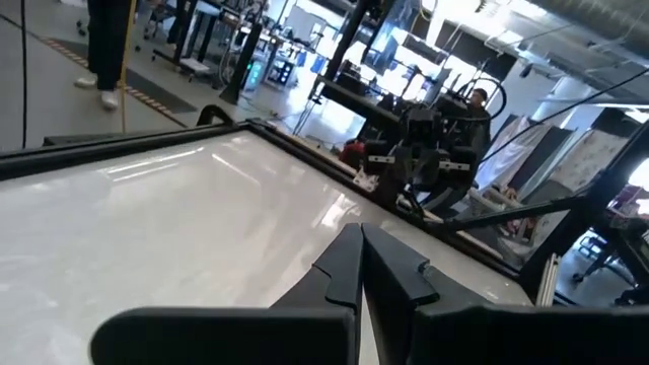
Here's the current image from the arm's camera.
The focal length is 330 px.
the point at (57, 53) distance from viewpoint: 2.92 m
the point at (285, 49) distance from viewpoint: 4.78 m
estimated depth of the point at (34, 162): 0.34 m
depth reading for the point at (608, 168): 0.63 m
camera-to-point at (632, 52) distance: 3.62 m
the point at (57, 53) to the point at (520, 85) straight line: 5.67 m
